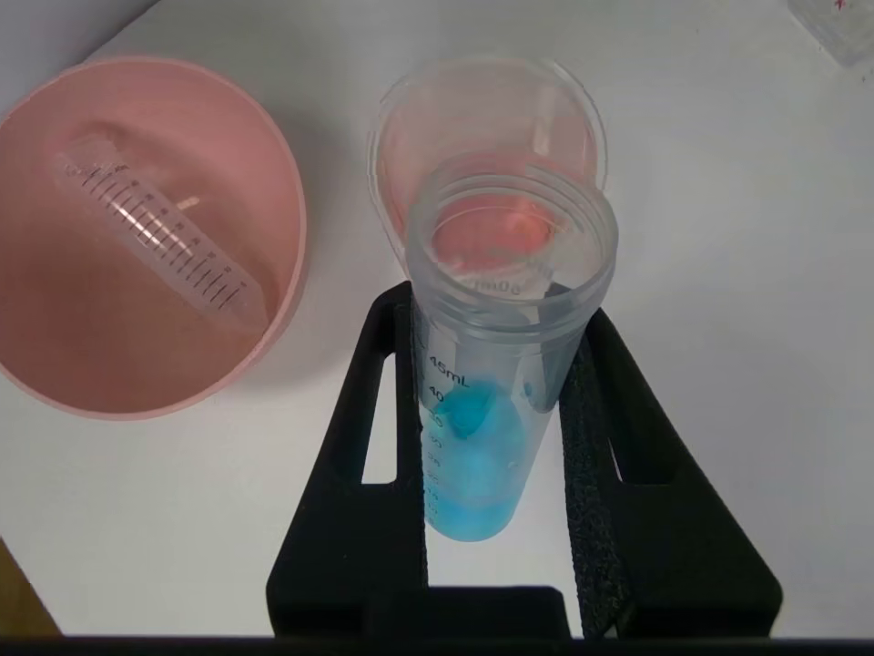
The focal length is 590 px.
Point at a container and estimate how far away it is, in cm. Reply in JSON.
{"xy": [401, 117], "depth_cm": 20.8}
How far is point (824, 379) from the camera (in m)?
0.285
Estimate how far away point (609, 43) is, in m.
0.307
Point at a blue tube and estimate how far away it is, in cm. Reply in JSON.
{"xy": [473, 455], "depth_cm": 12.3}
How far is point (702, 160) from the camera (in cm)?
29.8
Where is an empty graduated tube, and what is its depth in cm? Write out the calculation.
Position in the image: (155, 238)
Endpoints: (72, 149), (254, 324)
Size in pixels = sqrt((254 - 72)**2 + (324 - 149)**2) = 252 px
Real size ~ 10.9 cm
Depth = focal length * real size / size in pixels = 590 * 10.9 / 252 = 25.5 cm
